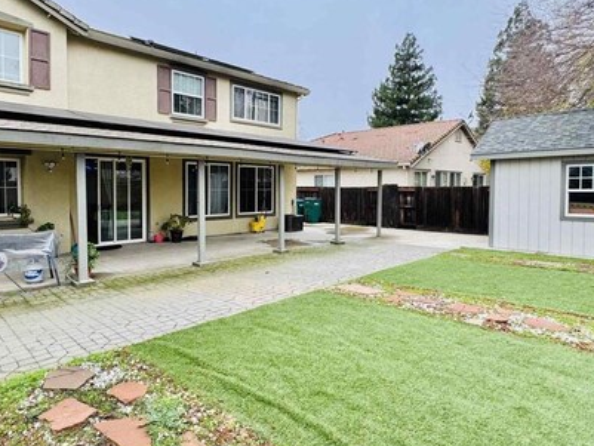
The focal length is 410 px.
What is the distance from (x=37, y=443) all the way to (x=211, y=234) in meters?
10.3

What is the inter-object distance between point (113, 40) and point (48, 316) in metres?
7.85

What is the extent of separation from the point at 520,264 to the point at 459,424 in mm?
7455

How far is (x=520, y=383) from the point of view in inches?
148

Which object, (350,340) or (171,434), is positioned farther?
(350,340)

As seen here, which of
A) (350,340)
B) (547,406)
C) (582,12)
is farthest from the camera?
(582,12)

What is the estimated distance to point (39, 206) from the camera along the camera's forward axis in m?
8.92

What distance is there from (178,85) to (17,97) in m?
4.53

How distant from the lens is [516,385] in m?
3.69

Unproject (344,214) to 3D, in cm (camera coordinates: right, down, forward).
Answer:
(207, -47, 1920)

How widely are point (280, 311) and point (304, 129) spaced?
1659 inches

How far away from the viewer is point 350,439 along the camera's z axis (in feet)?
9.12

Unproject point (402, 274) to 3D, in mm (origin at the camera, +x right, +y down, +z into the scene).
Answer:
(1970, 974, 8197)

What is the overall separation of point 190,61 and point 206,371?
1036 centimetres

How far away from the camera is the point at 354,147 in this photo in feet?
81.5

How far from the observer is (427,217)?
55.0 feet

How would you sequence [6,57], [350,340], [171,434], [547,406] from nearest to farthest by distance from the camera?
[171,434] < [547,406] < [350,340] < [6,57]

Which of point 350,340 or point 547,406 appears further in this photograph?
point 350,340

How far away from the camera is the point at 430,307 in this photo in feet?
19.7

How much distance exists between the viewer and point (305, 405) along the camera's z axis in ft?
10.5

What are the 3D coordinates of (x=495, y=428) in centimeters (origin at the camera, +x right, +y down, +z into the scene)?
(133, 140, 303)

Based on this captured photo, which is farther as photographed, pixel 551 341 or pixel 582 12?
pixel 582 12

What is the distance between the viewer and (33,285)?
651 centimetres
